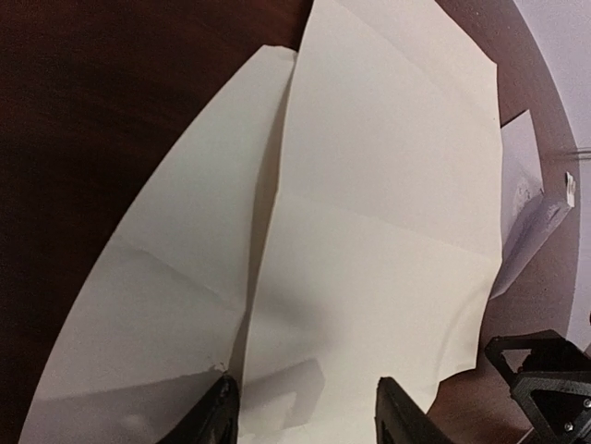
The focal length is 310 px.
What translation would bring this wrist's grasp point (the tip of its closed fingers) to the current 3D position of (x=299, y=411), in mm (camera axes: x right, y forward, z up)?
(-3, 16, -18)

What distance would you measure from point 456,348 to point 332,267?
0.12 meters

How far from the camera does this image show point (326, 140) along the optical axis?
11.4 cm

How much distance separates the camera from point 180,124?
0.09 meters

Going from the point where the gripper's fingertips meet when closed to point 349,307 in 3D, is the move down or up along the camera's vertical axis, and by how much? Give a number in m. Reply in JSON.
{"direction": "up", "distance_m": 0.023}

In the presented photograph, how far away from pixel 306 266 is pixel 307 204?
22 millimetres

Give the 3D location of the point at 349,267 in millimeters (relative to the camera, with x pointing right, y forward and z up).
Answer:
(18, 121, -14)

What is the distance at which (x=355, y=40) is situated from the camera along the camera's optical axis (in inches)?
4.84

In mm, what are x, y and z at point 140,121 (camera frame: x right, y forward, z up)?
(-47, 78, 32)

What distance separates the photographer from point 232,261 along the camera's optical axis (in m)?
0.09

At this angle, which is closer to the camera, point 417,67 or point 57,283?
point 57,283

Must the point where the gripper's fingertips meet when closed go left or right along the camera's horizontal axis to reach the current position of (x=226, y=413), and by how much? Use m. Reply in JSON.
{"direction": "left", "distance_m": 0.024}

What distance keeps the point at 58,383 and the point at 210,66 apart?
10.9 centimetres

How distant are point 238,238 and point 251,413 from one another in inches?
2.48

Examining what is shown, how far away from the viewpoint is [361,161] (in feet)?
0.41

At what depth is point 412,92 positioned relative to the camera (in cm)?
14.6

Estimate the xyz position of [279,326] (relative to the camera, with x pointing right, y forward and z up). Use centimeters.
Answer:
(-0.8, 10.4, -3.3)

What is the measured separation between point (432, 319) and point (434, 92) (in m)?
0.13

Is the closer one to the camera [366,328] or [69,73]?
[69,73]

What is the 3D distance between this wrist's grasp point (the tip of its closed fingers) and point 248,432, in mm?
30

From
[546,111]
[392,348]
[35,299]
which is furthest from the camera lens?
[546,111]

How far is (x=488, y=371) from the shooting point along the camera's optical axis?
223 millimetres

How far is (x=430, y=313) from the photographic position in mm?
156

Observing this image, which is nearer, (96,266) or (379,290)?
(96,266)

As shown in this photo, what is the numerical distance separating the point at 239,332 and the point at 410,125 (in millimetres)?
123

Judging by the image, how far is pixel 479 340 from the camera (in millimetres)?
203

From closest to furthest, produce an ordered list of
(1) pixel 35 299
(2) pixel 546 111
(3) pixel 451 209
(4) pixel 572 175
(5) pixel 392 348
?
(1) pixel 35 299 < (5) pixel 392 348 < (3) pixel 451 209 < (2) pixel 546 111 < (4) pixel 572 175
